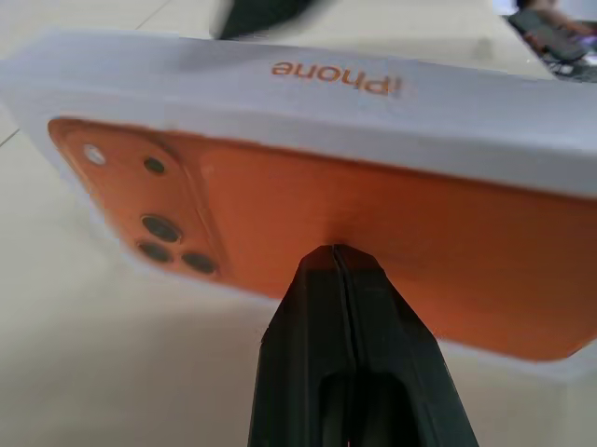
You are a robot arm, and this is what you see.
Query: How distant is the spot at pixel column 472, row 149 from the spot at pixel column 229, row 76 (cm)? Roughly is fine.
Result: Approximately 5 cm
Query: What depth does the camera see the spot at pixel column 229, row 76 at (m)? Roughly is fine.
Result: Approximately 0.08 m
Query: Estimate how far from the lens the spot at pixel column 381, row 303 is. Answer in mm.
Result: Approximately 66 mm
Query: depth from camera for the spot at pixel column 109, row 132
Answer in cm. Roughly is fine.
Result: Approximately 9 cm
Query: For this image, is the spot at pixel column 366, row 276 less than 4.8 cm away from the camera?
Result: No
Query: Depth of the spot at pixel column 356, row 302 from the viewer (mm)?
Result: Approximately 66 mm
